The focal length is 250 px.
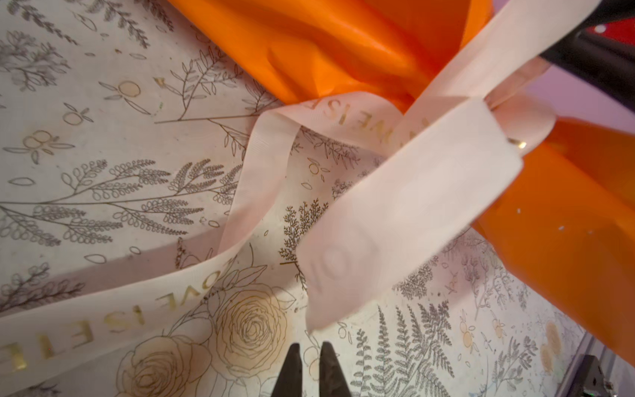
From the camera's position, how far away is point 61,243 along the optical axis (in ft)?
0.310

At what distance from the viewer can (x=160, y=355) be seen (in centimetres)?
10.1

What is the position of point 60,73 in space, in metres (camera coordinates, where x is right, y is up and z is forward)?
(-0.113, 0.052, 0.110)

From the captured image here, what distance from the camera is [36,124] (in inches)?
3.96

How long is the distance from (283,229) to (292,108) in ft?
0.209

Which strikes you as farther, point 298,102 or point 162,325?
point 298,102

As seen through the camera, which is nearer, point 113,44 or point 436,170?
point 436,170

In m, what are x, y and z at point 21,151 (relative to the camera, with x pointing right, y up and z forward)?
(-0.116, 0.018, 0.096)

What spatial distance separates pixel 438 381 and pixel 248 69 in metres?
0.237

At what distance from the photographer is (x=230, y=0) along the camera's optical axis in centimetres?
11.2

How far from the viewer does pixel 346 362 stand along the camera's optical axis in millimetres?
147

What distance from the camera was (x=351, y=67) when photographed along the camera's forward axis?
132 millimetres

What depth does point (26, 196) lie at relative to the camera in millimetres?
93

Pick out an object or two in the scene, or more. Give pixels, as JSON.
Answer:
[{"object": "cream ribbon", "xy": [411, 193]}]

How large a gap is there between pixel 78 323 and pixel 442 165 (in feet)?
0.402

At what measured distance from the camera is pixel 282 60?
5.21 inches

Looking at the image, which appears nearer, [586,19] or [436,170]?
[436,170]

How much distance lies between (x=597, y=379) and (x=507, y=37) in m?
0.451
